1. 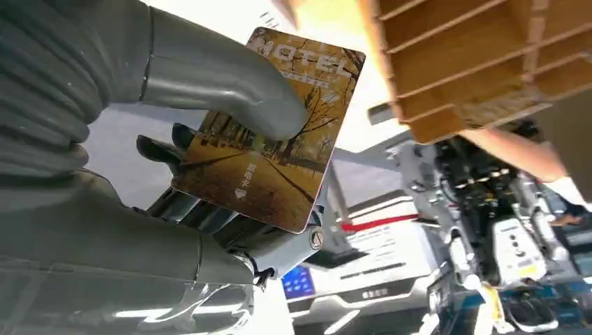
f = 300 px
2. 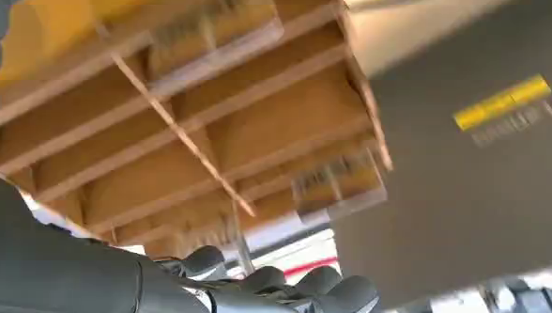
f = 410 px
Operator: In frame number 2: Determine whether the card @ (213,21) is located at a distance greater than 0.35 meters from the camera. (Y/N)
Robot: N
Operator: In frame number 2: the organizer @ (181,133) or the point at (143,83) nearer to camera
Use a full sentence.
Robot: The organizer @ (181,133) and the point at (143,83) differ in depth, and the closer of them is the point at (143,83).
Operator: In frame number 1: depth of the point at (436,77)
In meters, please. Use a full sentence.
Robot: The point at (436,77) lies at roughly 0.236 meters from the camera.
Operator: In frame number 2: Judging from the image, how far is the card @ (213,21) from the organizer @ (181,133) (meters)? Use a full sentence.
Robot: The vector from the card @ (213,21) to the organizer @ (181,133) has a length of 0.073 meters.
